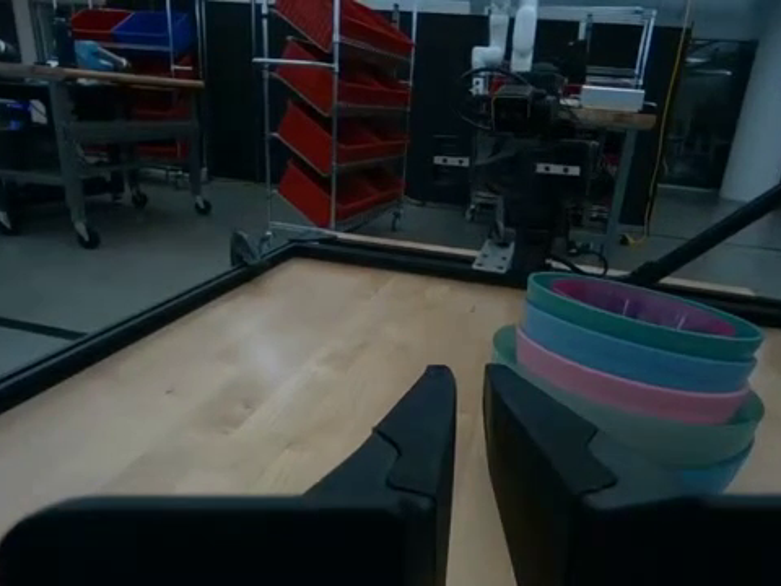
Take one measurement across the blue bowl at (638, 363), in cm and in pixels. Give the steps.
Physical span ~ 12.9 cm
Edges: (522, 327), (746, 383)
Span in pixels = sqrt((746 - 522)**2 + (383 - 327)**2) = 231 px
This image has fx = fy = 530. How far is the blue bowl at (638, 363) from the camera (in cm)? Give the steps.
Depth = focal length * physical span / span in pixels = 530 * 12.9 / 231 = 29.6 cm
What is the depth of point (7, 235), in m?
3.310
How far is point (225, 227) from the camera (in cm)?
388.9
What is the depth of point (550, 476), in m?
0.069
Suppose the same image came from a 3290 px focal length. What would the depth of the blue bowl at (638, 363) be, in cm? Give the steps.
Depth = focal length * physical span / span in pixels = 3290 * 12.9 / 231 = 183.7 cm
